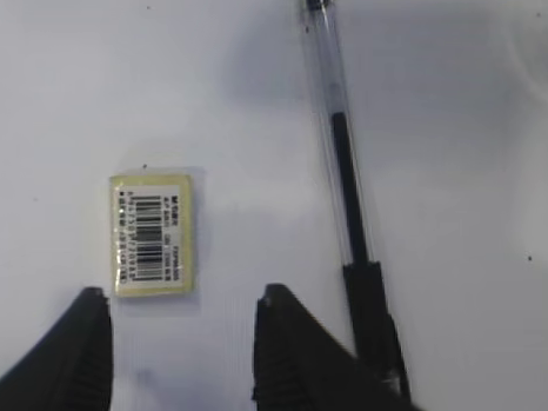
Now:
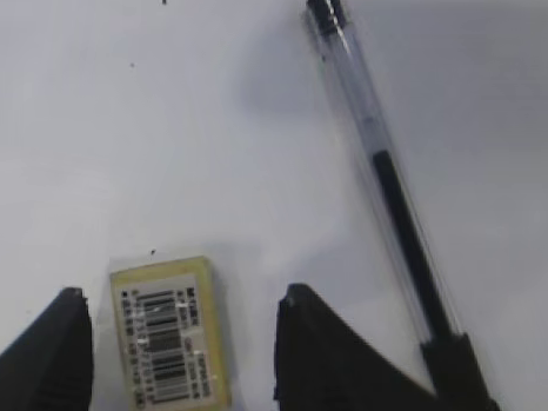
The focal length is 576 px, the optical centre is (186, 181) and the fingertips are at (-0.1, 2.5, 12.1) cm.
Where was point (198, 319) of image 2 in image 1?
[177, 221]
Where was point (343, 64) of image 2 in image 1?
[322, 38]
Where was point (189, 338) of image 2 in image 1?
[169, 234]
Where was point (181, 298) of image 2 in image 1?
[166, 203]
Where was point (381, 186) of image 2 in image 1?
[335, 142]
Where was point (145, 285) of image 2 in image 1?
[139, 189]
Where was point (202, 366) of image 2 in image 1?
[175, 257]
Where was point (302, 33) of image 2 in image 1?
[293, 5]
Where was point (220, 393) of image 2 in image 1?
[186, 279]
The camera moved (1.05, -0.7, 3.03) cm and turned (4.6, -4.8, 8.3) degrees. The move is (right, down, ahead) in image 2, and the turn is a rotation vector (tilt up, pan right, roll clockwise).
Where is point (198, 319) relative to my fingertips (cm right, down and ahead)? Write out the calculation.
Match in image 1: (177, 221)
Lens distortion: small
Without the rotation = (177, 221) rotated by (-4.6, 4.8, -8.3) degrees = (235, 265)
Parallax in y = 265 - 319 = -54 px
Pixels from centre = 265 - 181 = 84 px
Depth = (focal length · move down - pixels from centre · move ahead) / parallax = (576 · (-0.7) - 84 · 3.03) / (-54) = (-403.2 - 254.52) / (-54) = -657.72 / (-54) = 12.2 cm
Right of the camera = (x - centre x) · depth / focal length = (198 - 186) · 12.2 / 576 = 0.3 cm
Down from the camera = (y - centre y) · depth / focal length = (319 - 181) · 12.2 / 576 = 2.9 cm
From the fingertips = (right, down, depth) - fingertips = (0.3, 2.9, 12.2) - (-0.1, 2.5, 12.1) = (0.4, 0.4, 0.1) cm
Would closing now pinch that exact spot? yes
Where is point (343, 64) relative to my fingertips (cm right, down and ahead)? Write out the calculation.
Match in image 1: (322, 38)
Lens distortion: small
Without the rotation = (322, 38) rotated by (-4.6, 4.8, -8.3) degrees = (352, 62)
Parallax in x = 352 - 343 = 9 px, too small to triangulate
Depth by eye ≈ 14.1 cm
Right of the camera = (x - centre x) · depth / focal length = (343 - 186) · 14.1 / 576 = 3.8 cm
Down from the camera = (y - centre y) · depth / focal length = (64 - 181) · 14.1 / 576 = -2.9 cm
From the fingertips = (right, down, depth) - fingertips = (3.8, -2.9, 14.1) - (-0.1, 2.5, 12.1) = (3.9, -5.4, 2.0) cm
Would closing now pinch that exact spot? no
